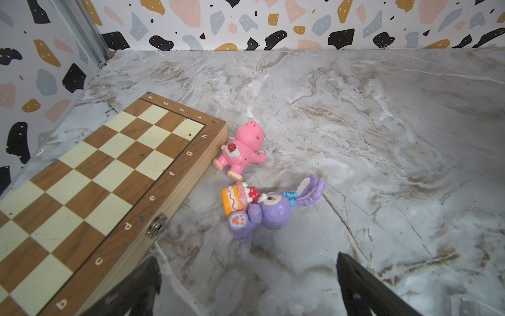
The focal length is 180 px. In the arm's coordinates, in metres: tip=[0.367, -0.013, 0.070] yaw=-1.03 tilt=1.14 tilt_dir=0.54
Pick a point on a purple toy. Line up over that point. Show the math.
Purple toy: at (269, 212)
Spot straight below the gripper: (249, 281)
Error right in the image: about 0.016 m
Error up in the image: about 0.040 m
Image right, in the arm's axes = (cos(yaw), sin(yaw)) = (cos(-1.03), sin(-1.03)) = (0.515, -0.857)
Image up, in the arm's axes = (-sin(yaw), cos(yaw)) = (0.857, 0.515)
Move = error right * image right + error up * image up = 0.016 * (0.515, -0.857) + 0.040 * (0.857, 0.515) = (0.043, 0.007) m
Target = tip + move = (0.367, -0.013) + (0.043, 0.007) = (0.410, -0.006) m
Distance to move = sqrt(0.043^2 + 0.007^2) = 0.044 m
Already lined up (within 0.02 m)? 0.044 >= 0.02, so no
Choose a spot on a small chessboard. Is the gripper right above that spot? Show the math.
Small chessboard: at (76, 217)
Spot straight below the gripper: (249, 281)
Error right in the image: about -0.137 m
Error up in the image: about 0.037 m
Image right, in the arm's axes = (cos(yaw), sin(yaw)) = (cos(-1.03), sin(-1.03)) = (0.515, -0.857)
Image up, in the arm's axes = (-sin(yaw), cos(yaw)) = (0.857, 0.515)
Move = error right * image right + error up * image up = -0.137 * (0.515, -0.857) + 0.037 * (0.857, 0.515) = (-0.039, 0.136) m
Target = tip + move = (0.367, -0.013) + (-0.039, 0.136) = (0.328, 0.123) m
Distance to move = sqrt((-0.039)^2 + 0.136^2) = 0.141 m
Lined up (within 0.02 m)? 0.141 >= 0.02, so no
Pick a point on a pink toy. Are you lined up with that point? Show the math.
Pink toy: at (241, 149)
Spot straight below the gripper: (249, 281)
Error right in the image: about -0.009 m
Error up in the image: about 0.106 m
Image right, in the arm's axes = (cos(yaw), sin(yaw)) = (cos(-1.03), sin(-1.03)) = (0.515, -0.857)
Image up, in the arm's axes = (-sin(yaw), cos(yaw)) = (0.857, 0.515)
Move = error right * image right + error up * image up = -0.009 * (0.515, -0.857) + 0.106 * (0.857, 0.515) = (0.086, 0.062) m
Target = tip + move = (0.367, -0.013) + (0.086, 0.062) = (0.453, 0.049) m
Distance to move = sqrt(0.086^2 + 0.062^2) = 0.106 m
Lined up (within 0.02 m)? 0.106 >= 0.02, so no
